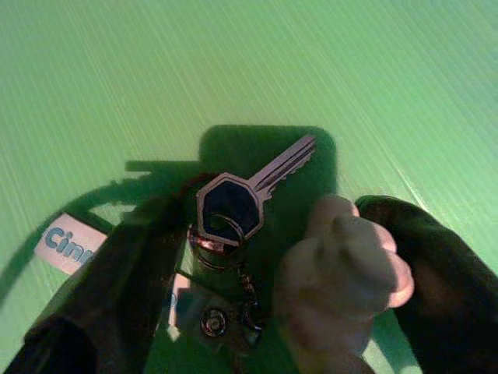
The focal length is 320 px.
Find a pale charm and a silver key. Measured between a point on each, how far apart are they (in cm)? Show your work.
Pale charm: at (335, 273), depth ≈ 7.0 cm
Silver key: at (233, 198), depth ≈ 9.4 cm
Offset in the image plane ≈ 2.9 cm
Depth offset = 9.4 - 7.0 = 2.4 cm
Straight-line distance = sqrt(offset in the image plane^2 + depth offset^2) = sqrt(2.9^2 + 2.4^2) = 3.8 cm
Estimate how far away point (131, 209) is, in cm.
10.9
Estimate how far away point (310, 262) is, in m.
0.08
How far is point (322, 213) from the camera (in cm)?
8.7
